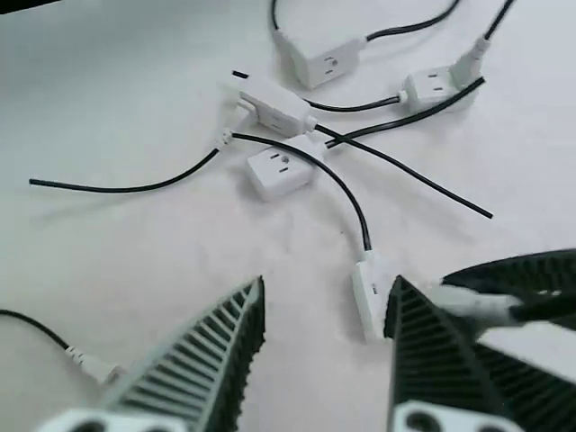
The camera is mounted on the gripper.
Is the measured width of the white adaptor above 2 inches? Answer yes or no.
No.
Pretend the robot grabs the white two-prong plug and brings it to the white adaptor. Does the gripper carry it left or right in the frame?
left
